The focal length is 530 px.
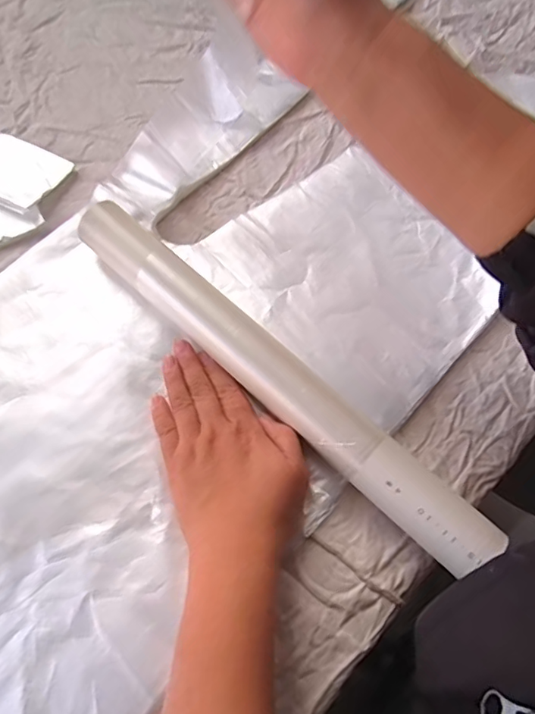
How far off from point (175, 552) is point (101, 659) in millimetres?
70

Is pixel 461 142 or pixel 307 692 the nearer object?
pixel 461 142

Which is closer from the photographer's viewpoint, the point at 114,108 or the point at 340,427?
the point at 340,427

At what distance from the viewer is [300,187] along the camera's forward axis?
1.458 feet

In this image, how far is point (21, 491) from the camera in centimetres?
33.8

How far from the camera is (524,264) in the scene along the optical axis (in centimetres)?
27.6

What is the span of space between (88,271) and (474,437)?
0.316 metres

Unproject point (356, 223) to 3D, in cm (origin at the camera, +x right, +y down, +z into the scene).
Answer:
(7.3, -10.9, 43.0)

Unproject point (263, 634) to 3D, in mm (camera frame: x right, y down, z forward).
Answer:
(-2, 145, 276)

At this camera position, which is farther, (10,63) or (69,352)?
(10,63)

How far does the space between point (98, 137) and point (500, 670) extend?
0.485 metres

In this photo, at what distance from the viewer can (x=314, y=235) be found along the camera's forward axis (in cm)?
42.5

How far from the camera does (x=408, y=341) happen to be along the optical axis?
0.391 meters

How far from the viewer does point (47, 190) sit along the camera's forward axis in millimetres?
442

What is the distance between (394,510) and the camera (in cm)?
32.4

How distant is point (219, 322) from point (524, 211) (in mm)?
199

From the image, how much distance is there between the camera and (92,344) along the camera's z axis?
0.390m

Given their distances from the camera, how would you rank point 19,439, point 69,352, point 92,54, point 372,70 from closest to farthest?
1. point 372,70
2. point 19,439
3. point 69,352
4. point 92,54

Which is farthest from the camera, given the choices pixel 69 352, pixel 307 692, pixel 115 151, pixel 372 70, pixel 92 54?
pixel 92 54

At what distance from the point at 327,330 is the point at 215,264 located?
4.07 inches

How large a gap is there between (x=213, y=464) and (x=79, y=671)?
139 mm

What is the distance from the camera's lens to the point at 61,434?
0.355 metres

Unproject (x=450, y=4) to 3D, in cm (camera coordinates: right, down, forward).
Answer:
(18.8, -36.2, 54.1)
